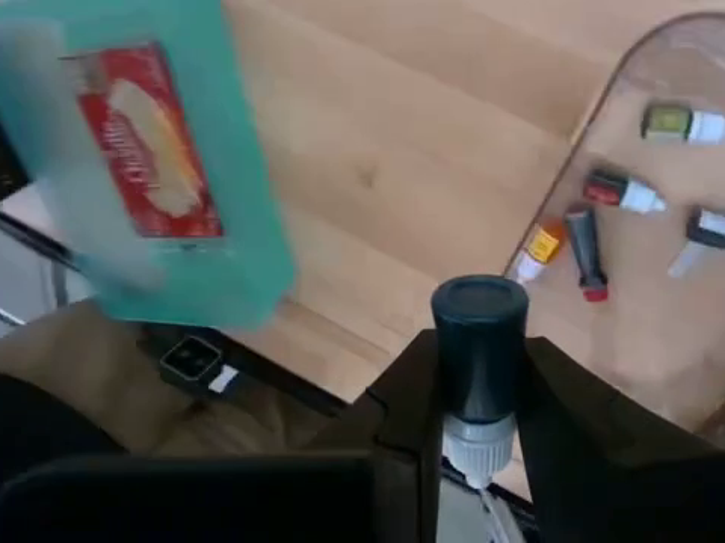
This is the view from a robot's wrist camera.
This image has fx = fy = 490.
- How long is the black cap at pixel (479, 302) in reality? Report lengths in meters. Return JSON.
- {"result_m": 0.03}
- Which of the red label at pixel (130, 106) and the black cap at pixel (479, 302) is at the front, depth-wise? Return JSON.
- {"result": "black cap"}
